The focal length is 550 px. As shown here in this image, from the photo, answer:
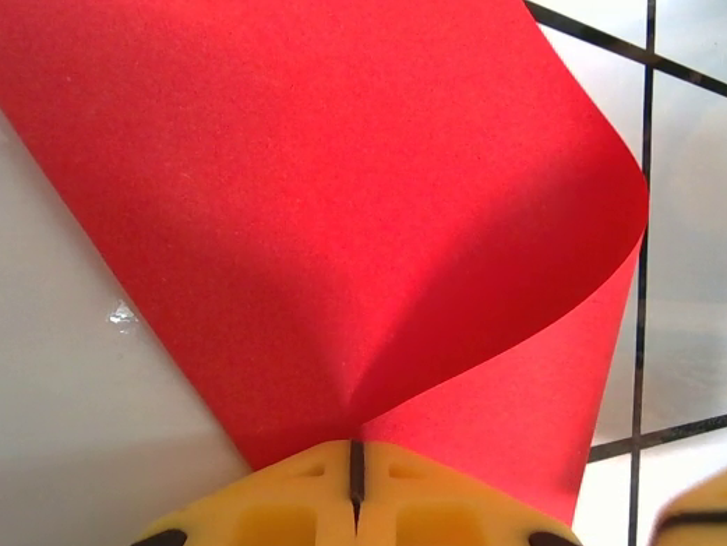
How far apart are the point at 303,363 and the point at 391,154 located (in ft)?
0.129

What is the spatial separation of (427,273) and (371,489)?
4.2 centimetres

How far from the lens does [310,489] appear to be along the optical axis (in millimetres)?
74

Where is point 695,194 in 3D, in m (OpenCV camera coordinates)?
(0.095, -0.022, 0.158)

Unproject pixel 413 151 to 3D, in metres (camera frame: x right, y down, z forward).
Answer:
(0.009, -0.022, 0.100)

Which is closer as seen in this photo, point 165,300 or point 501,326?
point 165,300

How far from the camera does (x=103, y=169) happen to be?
7.2 centimetres

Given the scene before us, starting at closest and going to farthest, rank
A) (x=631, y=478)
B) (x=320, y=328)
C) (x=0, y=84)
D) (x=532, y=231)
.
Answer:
(x=0, y=84) → (x=320, y=328) → (x=532, y=231) → (x=631, y=478)

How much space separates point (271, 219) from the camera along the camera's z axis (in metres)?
0.084

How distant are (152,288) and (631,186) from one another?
0.106 m

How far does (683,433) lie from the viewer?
15.8cm

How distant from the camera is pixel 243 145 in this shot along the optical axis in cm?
8.2

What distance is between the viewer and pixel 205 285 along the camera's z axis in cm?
7.9

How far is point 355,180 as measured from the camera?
9.3 centimetres

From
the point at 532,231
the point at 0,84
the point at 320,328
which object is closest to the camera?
the point at 0,84

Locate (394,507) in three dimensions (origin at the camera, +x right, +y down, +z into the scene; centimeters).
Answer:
(0.4, 2.9, 7.0)

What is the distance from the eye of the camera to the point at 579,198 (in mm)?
120

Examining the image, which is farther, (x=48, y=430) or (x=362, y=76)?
(x=362, y=76)

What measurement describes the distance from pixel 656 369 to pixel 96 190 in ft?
0.469

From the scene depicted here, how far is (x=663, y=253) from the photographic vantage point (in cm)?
15.0

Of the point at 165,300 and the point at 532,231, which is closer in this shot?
the point at 165,300

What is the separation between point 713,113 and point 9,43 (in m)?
0.177

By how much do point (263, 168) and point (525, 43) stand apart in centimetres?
6.6
